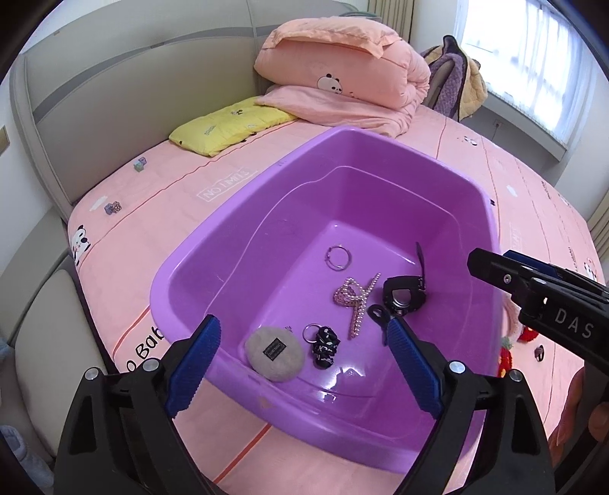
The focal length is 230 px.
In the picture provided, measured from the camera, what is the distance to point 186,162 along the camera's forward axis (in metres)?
0.561

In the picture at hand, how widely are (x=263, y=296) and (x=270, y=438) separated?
0.628 ft

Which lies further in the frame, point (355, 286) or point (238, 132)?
point (238, 132)

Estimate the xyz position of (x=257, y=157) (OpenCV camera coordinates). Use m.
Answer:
(-0.130, -0.264, 0.587)

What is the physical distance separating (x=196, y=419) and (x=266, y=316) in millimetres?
180

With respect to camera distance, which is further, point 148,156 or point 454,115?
point 454,115

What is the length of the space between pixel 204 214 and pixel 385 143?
0.361 metres

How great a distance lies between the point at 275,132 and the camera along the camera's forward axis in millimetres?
693

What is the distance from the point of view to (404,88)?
23.20 inches

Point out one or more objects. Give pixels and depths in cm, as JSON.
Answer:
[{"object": "bed", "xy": [133, 197], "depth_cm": 46.5}]

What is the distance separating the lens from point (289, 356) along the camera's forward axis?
0.845ft

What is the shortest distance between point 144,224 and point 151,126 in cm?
42.8

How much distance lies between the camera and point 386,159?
1.058 feet

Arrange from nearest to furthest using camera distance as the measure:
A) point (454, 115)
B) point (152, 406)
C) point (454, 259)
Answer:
point (152, 406), point (454, 259), point (454, 115)

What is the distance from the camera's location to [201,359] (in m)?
0.085

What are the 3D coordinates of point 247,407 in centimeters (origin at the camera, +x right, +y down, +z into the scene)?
(-3.1, 8.2, 10.2)

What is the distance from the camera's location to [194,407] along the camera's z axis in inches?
9.15

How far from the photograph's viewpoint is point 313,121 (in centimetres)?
74.6
